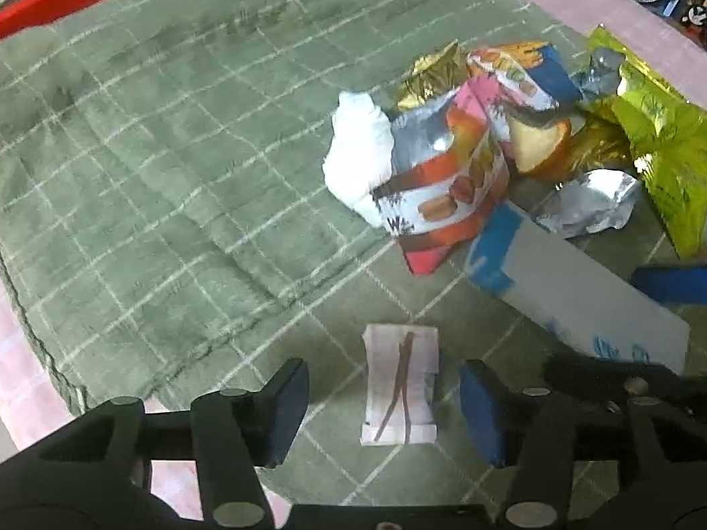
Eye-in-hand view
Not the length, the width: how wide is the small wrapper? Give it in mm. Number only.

26

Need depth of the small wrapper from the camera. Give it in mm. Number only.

181

